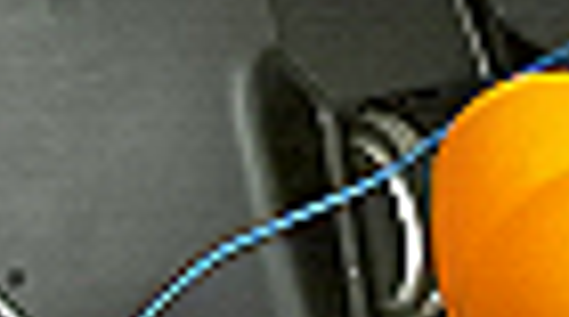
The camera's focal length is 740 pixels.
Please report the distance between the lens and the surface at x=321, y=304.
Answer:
0.435 meters.
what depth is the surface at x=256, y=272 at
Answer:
0.438 meters.
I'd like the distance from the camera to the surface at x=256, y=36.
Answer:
0.469 meters.
